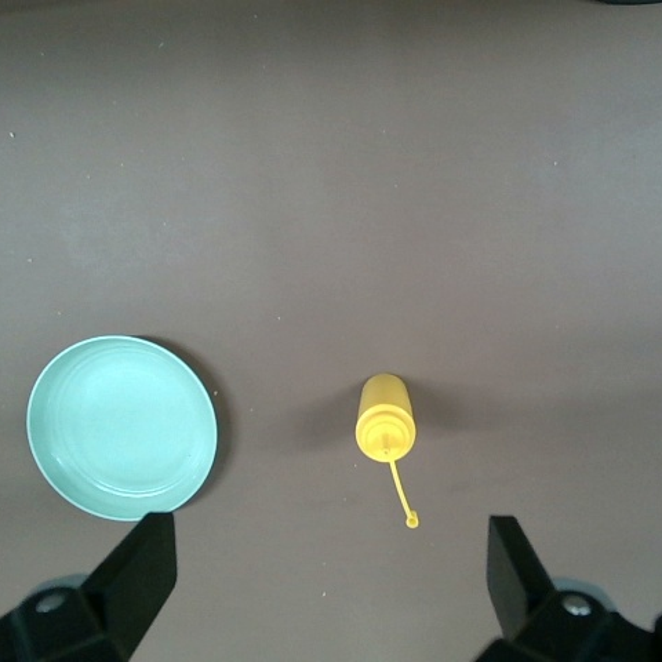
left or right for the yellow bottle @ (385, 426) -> right
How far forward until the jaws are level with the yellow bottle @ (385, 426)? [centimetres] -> 24.5
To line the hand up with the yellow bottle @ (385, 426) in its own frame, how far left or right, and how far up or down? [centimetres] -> right 2.4, down 4.1
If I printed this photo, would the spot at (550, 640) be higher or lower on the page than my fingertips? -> lower
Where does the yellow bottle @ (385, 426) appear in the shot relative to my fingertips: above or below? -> above
